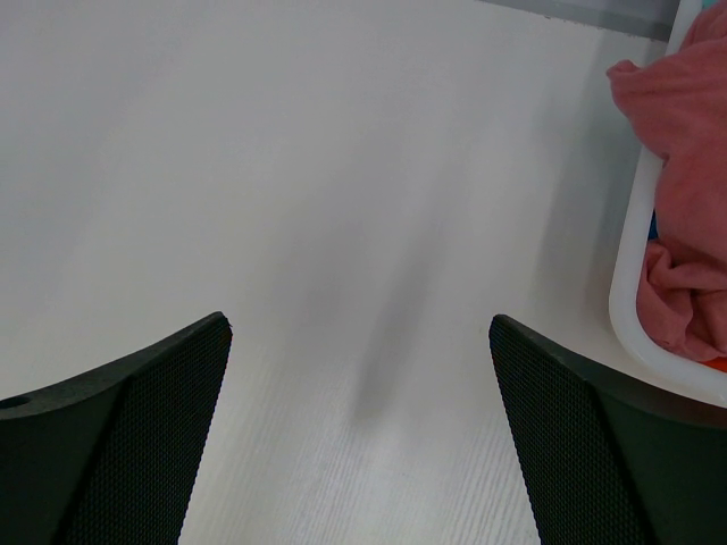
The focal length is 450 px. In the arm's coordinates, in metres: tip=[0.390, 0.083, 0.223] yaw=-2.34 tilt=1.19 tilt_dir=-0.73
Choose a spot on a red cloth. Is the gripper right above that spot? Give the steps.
Red cloth: pixel (673, 99)
Spot straight below the gripper: (388, 375)
Error right in the image ~ 0.163 m
Error up in the image ~ 0.133 m
Image right, in the arm's axes = (cos(yaw), sin(yaw)) = (cos(-2.34), sin(-2.34)) = (-0.696, -0.718)
Image up, in the arm's axes = (-sin(yaw), cos(yaw)) = (0.718, -0.696)
Move = error right * image right + error up * image up = 0.163 * (-0.696, -0.718) + 0.133 * (0.718, -0.696) = (-0.018, -0.210) m
Goal = tip + move = (0.390, 0.083) + (-0.018, -0.210) = (0.372, -0.127) m
Distance to move = sqrt((-0.018)**2 + (-0.210)**2) = 0.211 m
Lined up (within 0.02 m)? 0.211 >= 0.02, so no
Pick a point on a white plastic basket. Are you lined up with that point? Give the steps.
White plastic basket: pixel (677, 369)
Spot straight below the gripper: (388, 375)
Error right in the image ~ 0.157 m
Error up in the image ~ -0.007 m
Image right, in the arm's axes = (cos(yaw), sin(yaw)) = (cos(-2.34), sin(-2.34)) = (-0.696, -0.718)
Image up, in the arm's axes = (-sin(yaw), cos(yaw)) = (0.718, -0.696)
Move = error right * image right + error up * image up = 0.157 * (-0.696, -0.718) + (-0.007) * (0.718, -0.696) = (-0.114, -0.108) m
Goal = tip + move = (0.390, 0.083) + (-0.114, -0.108) = (0.276, -0.025) m
Distance to move = sqrt((-0.114)**2 + (-0.108)**2) = 0.157 m
Lined up (within 0.02 m)? 0.157 >= 0.02, so no
